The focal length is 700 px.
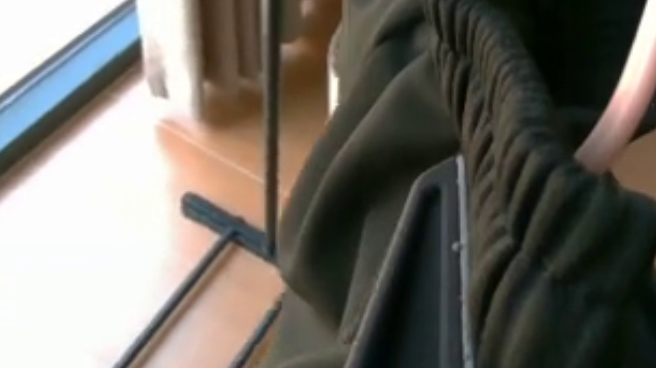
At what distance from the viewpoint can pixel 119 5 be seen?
1697mm

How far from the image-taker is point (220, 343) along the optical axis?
1.337m

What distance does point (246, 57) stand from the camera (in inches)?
60.19

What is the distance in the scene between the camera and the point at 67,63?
1.619m

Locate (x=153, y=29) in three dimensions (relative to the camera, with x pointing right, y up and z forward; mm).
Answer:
(-335, 305, 1483)

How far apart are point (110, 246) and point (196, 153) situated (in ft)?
0.877

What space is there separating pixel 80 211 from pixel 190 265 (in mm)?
247

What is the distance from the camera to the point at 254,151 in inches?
62.54

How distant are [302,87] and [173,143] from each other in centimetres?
32.3

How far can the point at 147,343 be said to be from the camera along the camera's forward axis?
1332 millimetres

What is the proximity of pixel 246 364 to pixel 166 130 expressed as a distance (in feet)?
1.873

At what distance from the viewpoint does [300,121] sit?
5.386 ft

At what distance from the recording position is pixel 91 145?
5.171 ft

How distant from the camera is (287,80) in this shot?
170.2cm

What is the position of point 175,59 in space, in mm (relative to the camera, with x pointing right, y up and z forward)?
(-299, 251, 1502)

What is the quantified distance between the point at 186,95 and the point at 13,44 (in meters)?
0.326

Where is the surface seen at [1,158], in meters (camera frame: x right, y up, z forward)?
(-0.624, 0.048, 1.496)

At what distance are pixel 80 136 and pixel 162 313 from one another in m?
0.456
